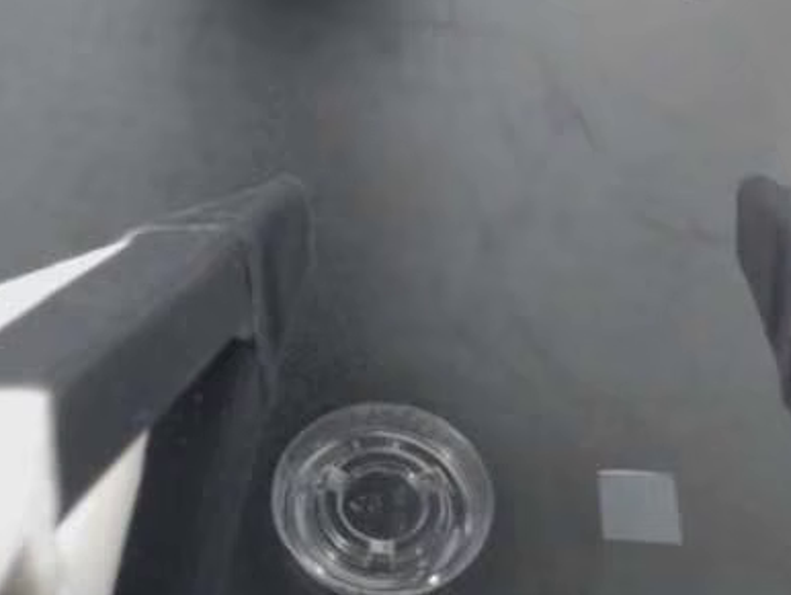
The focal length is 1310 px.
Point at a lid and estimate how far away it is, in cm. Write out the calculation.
Location: (382, 501)
Endpoints: (271, 502), (494, 502)
Apparent size = 494 - 271 = 223 px
True size ~ 4.9 cm
Depth = focal length * true size / apparent size = 1310 * 4.9 / 223 = 28.8 cm
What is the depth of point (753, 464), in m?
0.318
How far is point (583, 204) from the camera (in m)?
0.369
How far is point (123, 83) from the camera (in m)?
0.362
